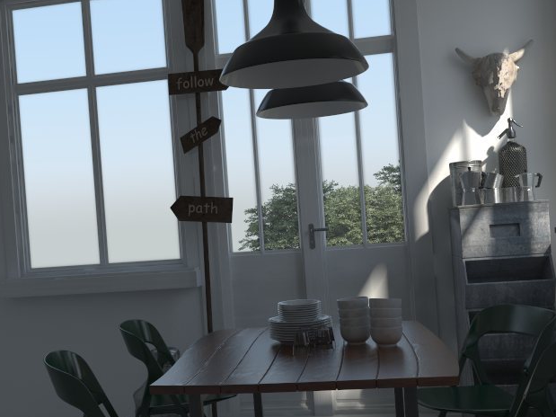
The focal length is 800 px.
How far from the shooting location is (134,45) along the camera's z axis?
5.80 m

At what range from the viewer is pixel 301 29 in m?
3.34

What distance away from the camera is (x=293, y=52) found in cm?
323

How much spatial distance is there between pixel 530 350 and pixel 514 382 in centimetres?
33

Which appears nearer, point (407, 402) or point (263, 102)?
point (407, 402)

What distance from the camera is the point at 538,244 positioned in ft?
15.7

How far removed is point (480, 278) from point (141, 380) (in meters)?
2.48

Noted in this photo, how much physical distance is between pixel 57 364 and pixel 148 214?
239cm

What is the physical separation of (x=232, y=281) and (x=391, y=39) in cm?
200

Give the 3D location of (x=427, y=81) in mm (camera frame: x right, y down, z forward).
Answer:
(996, -852, 5514)

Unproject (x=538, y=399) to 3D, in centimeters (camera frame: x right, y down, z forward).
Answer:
(100, 74, 315)

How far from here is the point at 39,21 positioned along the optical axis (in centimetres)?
588

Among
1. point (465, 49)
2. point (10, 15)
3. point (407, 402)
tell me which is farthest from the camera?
point (10, 15)

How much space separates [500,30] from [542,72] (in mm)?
387

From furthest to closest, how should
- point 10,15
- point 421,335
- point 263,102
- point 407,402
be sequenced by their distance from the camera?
point 10,15, point 263,102, point 421,335, point 407,402

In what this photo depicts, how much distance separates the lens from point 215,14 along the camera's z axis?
5737 millimetres

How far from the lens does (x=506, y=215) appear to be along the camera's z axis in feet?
15.8

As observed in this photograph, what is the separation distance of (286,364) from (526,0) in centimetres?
338

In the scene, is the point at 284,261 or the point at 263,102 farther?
the point at 284,261

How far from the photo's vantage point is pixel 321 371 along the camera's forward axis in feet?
9.86

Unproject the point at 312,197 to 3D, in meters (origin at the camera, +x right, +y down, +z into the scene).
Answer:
(0.23, -0.08, 5.57)

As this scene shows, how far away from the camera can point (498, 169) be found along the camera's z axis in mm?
5455
